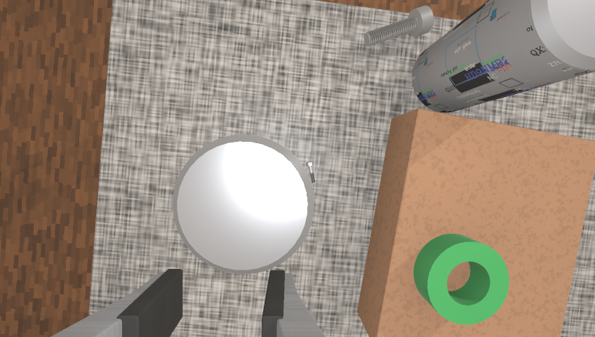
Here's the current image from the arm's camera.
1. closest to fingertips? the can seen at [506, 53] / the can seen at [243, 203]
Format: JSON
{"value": "can seen at [243, 203]"}
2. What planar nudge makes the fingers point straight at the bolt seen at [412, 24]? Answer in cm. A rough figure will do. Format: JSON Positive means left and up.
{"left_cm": -14, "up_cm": 18}
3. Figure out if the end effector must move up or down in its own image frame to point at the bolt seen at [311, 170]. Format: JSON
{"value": "up"}
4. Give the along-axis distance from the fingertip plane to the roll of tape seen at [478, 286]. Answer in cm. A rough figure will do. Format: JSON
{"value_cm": 6}
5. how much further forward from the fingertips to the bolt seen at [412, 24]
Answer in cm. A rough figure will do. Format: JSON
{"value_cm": 11}
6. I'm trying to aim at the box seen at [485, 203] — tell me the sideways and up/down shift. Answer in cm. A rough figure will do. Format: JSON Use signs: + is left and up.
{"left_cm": -18, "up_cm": 3}
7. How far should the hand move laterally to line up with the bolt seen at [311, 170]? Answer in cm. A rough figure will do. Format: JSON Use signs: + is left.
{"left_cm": -5}
